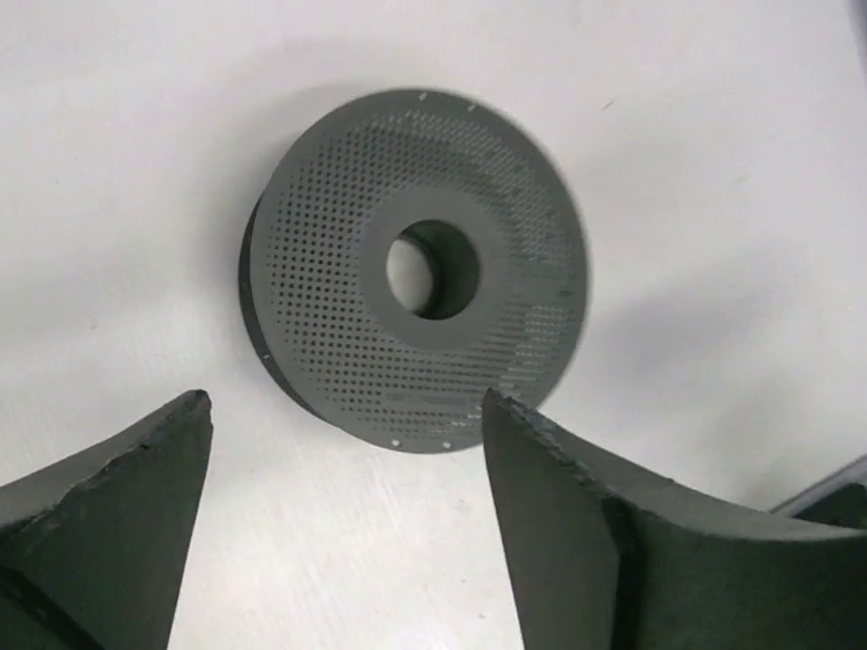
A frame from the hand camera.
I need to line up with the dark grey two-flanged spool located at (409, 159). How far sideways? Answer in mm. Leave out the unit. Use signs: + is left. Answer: -33
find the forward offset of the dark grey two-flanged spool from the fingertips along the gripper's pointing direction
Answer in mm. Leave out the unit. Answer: 202
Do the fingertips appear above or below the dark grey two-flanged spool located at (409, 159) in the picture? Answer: below
